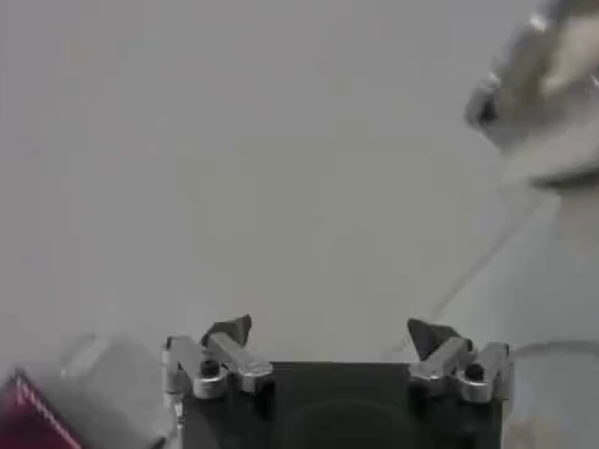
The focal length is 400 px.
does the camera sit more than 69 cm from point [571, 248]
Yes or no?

no

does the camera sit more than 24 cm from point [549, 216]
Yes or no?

yes

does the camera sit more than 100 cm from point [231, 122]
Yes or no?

no

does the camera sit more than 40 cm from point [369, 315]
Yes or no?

yes

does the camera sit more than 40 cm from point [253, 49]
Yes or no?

yes

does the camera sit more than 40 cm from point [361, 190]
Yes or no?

yes

